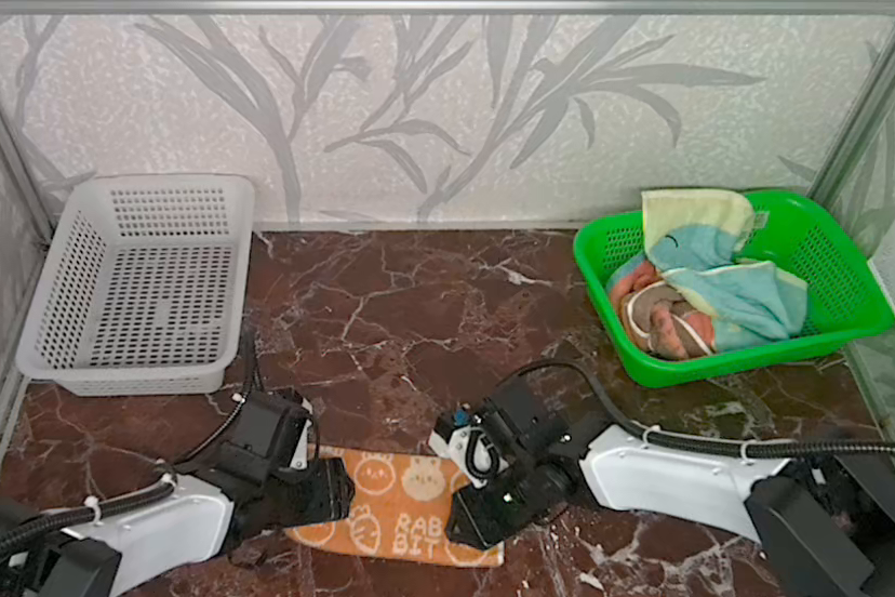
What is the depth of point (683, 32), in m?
1.040
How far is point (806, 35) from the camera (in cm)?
104.0
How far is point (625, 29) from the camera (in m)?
1.039
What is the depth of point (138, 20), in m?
1.007
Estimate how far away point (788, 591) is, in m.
0.516
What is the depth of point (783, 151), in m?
1.185
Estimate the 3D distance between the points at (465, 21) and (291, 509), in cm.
64.0
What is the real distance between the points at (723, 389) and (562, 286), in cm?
26.2
